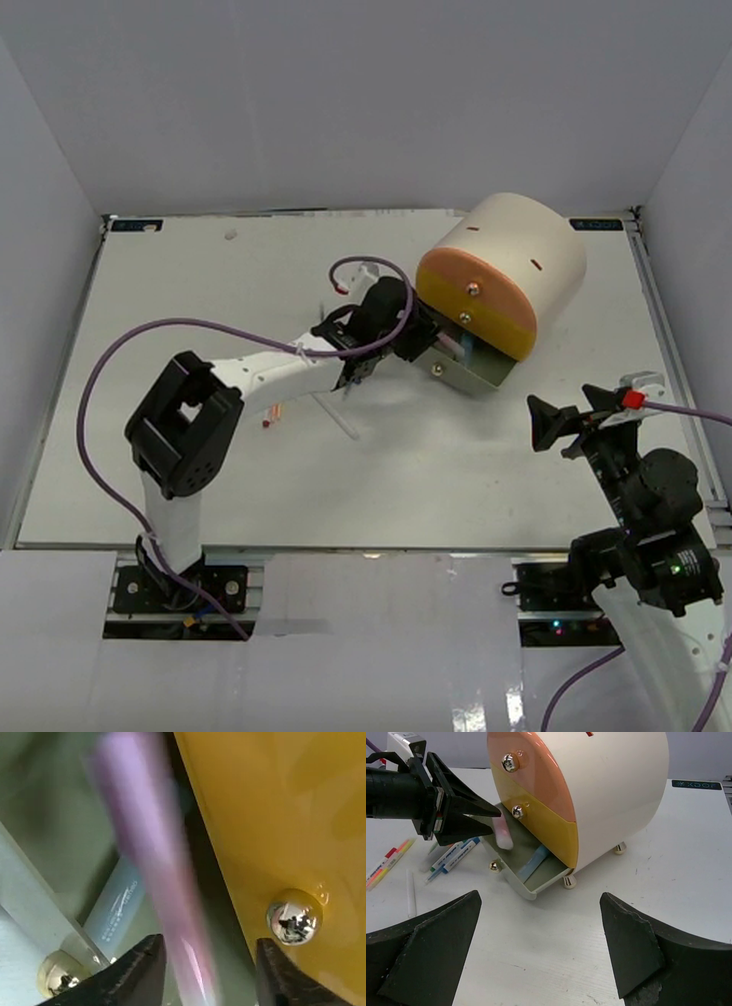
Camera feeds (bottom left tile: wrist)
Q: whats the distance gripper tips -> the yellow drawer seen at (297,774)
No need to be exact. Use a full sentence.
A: The gap from the gripper tips to the yellow drawer seen at (297,774) is around 64 mm.
